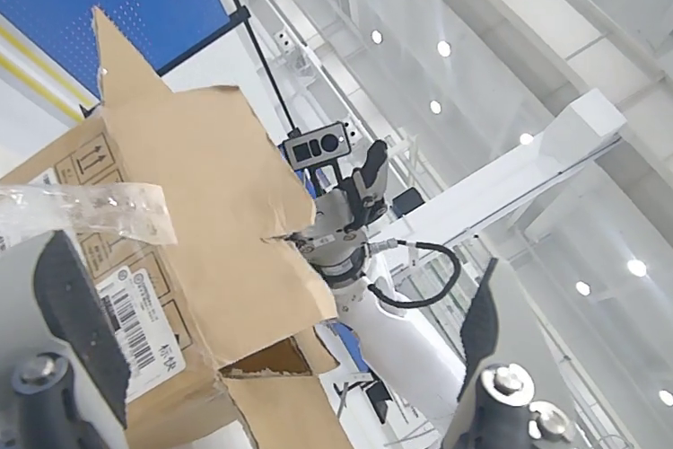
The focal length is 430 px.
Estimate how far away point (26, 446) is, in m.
0.069
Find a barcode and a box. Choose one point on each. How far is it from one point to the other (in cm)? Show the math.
Barcode: at (123, 304), depth ≈ 28.5 cm
Box: at (214, 314), depth ≈ 28.0 cm
Difference across the image ≈ 6.3 cm
Depth difference = 28.5 - 28.0 = 0.5 cm
Distance = sqrt(difference across the image^2 + depth difference^2) = sqrt(6.3^2 + 0.5^2) = 6.3 cm
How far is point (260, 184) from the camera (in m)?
0.338
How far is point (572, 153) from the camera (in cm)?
464.0
